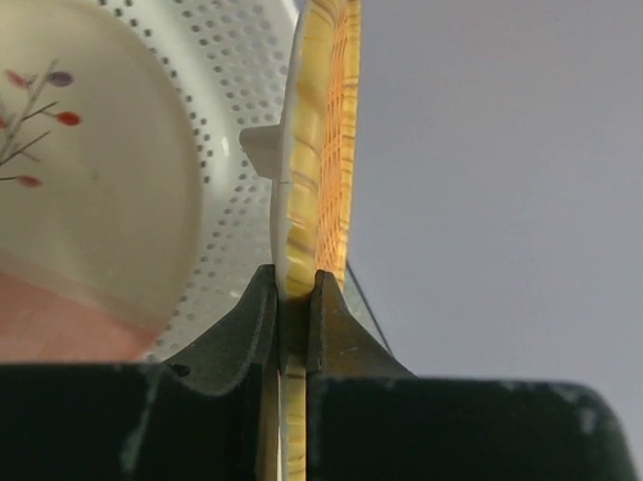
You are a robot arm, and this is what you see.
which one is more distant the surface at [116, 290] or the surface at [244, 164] The surface at [244, 164]
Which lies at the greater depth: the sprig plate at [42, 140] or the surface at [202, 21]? The surface at [202, 21]
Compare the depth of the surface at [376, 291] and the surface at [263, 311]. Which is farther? The surface at [376, 291]
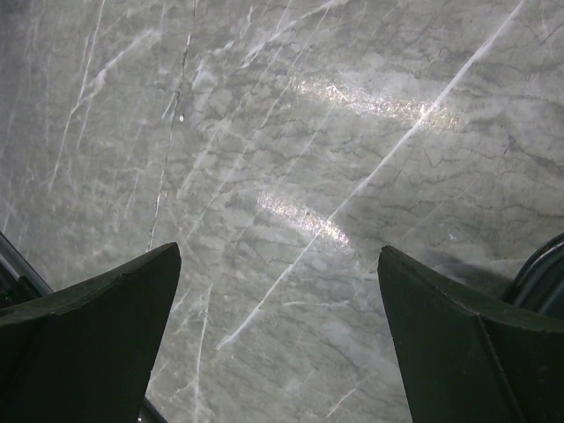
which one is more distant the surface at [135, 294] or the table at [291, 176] The table at [291, 176]
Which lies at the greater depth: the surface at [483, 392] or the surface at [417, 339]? The surface at [417, 339]
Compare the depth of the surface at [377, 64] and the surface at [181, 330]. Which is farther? The surface at [181, 330]
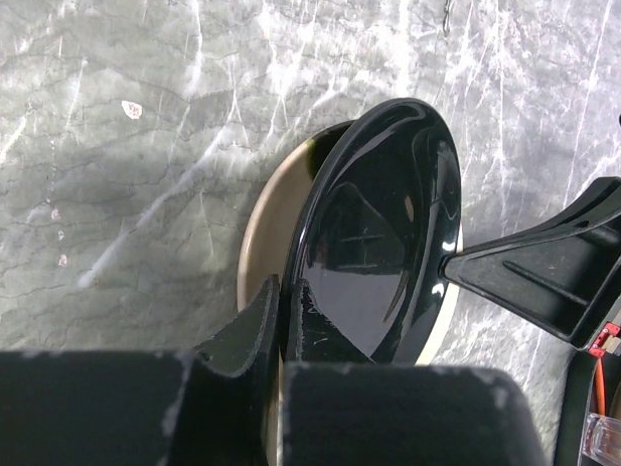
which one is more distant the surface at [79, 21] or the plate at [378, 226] The plate at [378, 226]
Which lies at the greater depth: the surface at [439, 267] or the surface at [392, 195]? The surface at [439, 267]
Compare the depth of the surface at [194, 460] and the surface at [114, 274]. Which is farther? The surface at [114, 274]
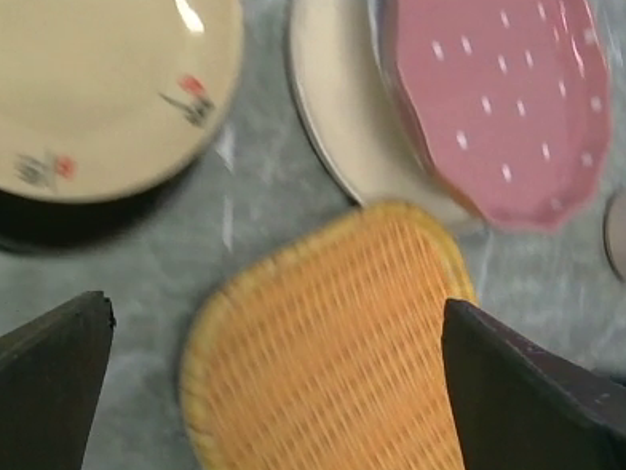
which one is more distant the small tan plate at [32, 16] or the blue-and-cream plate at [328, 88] The blue-and-cream plate
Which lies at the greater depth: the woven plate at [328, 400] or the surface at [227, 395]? The woven plate at [328, 400]
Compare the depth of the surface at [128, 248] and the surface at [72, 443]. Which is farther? The surface at [128, 248]
